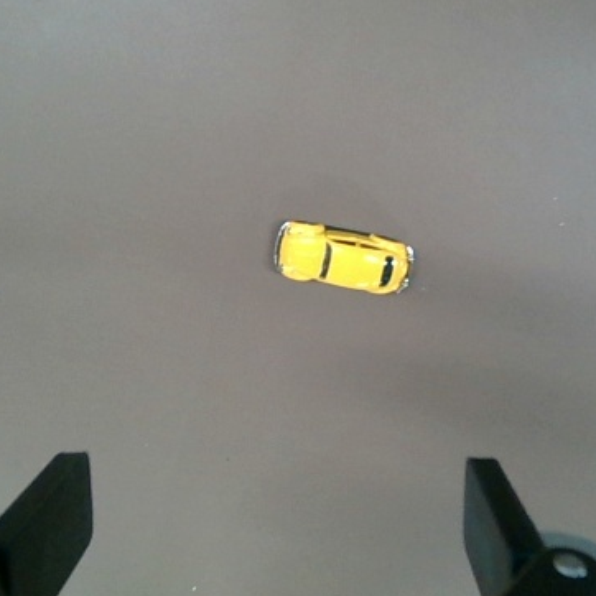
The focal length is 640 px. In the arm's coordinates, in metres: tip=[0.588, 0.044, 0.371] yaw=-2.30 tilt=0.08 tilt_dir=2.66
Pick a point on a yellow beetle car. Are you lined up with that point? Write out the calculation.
Yellow beetle car: at (311, 252)
Spot straight below the gripper: (297, 226)
Error right in the picture: about 0.011 m
Error up in the picture: about -0.020 m
Picture right, in the arm's axes = (cos(yaw), sin(yaw)) = (cos(-2.30), sin(-2.30)) = (-0.666, -0.746)
Picture up, in the arm's axes = (-sin(yaw), cos(yaw)) = (0.746, -0.666)
Move = error right * picture right + error up * picture up = 0.011 * (-0.666, -0.746) + (-0.020) * (0.746, -0.666) = (-0.022, 0.005) m
Target = tip + move = (0.588, 0.044) + (-0.022, 0.005) = (0.566, 0.049) m
Length of the move = sqrt((-0.022)^2 + 0.005^2) = 0.023 m
Lined up (within 0.02 m)? 0.023 >= 0.02, so no
